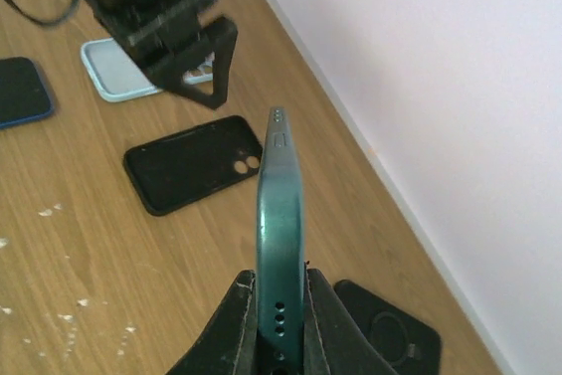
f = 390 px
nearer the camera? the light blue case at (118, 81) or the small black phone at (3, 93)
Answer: small black phone
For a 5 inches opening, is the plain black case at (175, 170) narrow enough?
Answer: yes
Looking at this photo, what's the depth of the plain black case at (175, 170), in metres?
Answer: 0.403
